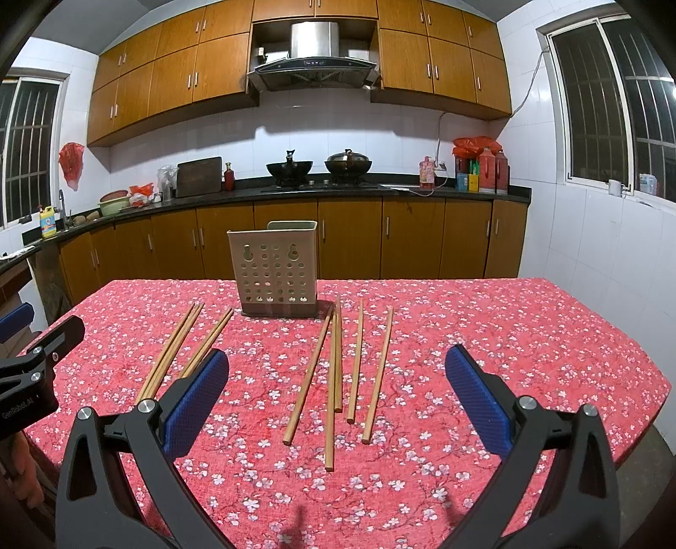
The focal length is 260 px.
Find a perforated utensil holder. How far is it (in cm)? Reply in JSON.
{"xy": [273, 262], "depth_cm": 37.7}
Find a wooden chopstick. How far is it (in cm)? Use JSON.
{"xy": [299, 405], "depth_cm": 24.0}
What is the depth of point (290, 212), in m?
1.46
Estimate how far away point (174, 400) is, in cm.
6.9
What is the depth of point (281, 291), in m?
0.40
